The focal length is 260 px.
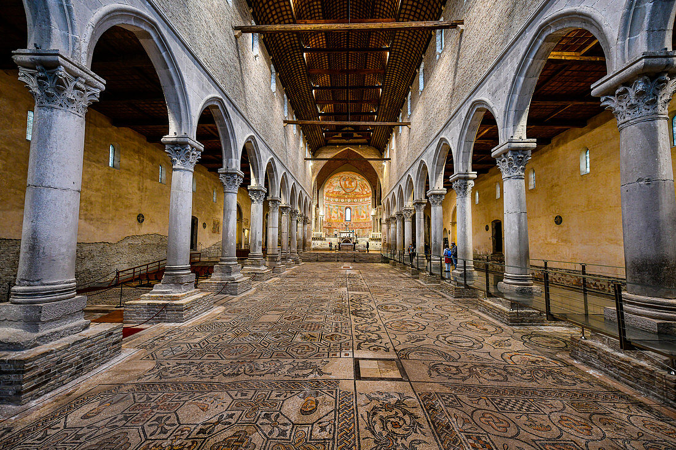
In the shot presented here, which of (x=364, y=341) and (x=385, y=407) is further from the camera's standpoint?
(x=364, y=341)

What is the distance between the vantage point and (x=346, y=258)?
2273cm

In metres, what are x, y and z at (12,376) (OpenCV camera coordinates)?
(-3.47, 1.61, 2.82)

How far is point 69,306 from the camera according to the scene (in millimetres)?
3637

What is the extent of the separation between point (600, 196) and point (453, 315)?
904 centimetres

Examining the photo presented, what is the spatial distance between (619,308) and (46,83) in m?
8.04

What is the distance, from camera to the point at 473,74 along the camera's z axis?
8.59 m

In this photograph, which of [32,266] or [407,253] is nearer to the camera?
[32,266]

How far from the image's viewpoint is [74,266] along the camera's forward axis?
148 inches

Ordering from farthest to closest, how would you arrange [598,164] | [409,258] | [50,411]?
[409,258], [598,164], [50,411]

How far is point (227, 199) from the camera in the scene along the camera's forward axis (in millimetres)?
9531

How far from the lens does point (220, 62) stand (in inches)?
343

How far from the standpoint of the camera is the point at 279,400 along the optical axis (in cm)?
287

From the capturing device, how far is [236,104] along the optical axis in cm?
972

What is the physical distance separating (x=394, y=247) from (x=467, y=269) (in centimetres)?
1327

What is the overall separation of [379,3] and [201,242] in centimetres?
1831

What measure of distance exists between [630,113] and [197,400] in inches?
265

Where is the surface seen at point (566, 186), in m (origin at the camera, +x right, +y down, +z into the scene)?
(10.28, -1.74, 11.87)

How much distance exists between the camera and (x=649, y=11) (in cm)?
360

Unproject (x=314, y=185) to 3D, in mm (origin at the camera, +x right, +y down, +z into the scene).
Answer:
(-3036, -5262, 34812)

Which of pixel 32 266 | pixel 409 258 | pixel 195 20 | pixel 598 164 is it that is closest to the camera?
pixel 32 266

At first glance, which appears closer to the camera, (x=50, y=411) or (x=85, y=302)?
(x=50, y=411)

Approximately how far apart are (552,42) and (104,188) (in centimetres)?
1561
